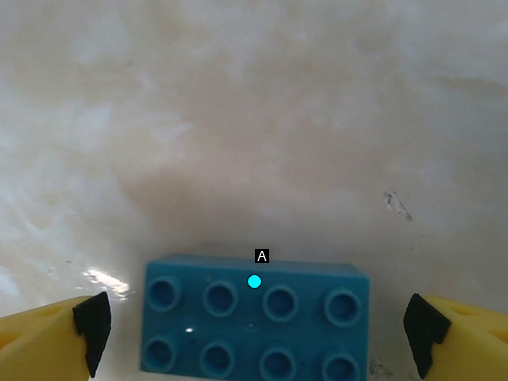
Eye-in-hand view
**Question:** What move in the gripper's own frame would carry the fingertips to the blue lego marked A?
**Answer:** Reaching the blue lego marked A means the fingers travel 0.0 inches to the left, 0.6 inches up and 0.1 inches back.

